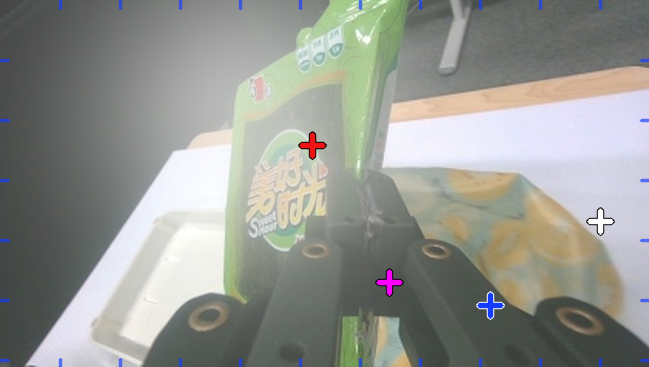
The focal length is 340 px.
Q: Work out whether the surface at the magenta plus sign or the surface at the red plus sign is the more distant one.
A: The surface at the red plus sign
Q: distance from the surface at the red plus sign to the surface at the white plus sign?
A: 280 mm
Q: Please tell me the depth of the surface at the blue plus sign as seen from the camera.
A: 56 mm
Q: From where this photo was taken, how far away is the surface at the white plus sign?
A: 277 mm
